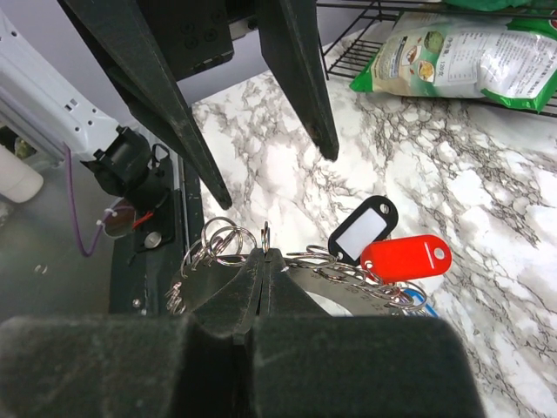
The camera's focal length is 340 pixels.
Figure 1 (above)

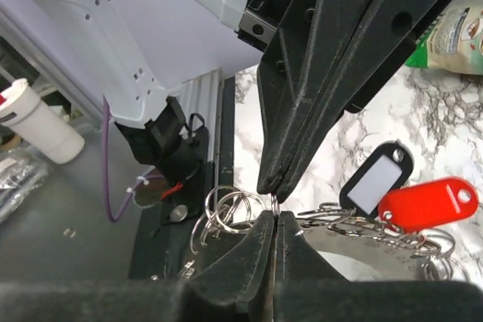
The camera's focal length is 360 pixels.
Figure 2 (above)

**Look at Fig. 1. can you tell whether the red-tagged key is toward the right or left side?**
right

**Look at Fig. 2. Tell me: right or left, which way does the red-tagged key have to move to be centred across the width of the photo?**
left

